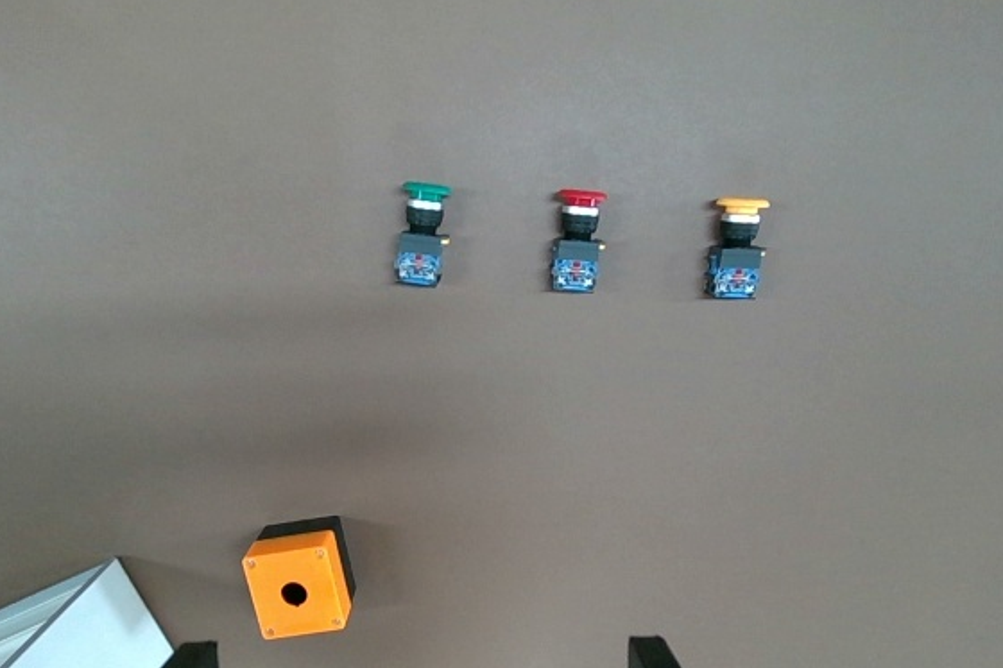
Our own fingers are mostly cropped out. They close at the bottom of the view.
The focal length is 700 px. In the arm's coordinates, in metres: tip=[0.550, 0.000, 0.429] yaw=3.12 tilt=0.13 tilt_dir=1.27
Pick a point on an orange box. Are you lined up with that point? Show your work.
Orange box: pixel (296, 566)
Where the gripper would land: (468, 349)
Gap right in the picture: about -0.142 m
Gap up in the picture: about -0.168 m
Picture right, in the arm's axes = (cos(yaw), sin(yaw)) = (cos(3.12), sin(3.12)) = (-1.000, 0.022)
Picture up, in the arm's axes = (-sin(yaw), cos(yaw)) = (-0.022, -1.000)
Move = gap right * picture right + gap up * picture up = -0.142 * (-1.000, 0.022) + (-0.168) * (-0.022, -1.000) = (0.146, 0.165) m
Goal = tip + move = (0.550, 0.000) + (0.146, 0.165) = (0.696, 0.165) m
Distance to move = sqrt(0.146^2 + 0.165^2) = 0.220 m
Lined up (within 0.02 m)? 0.220 >= 0.02, so no
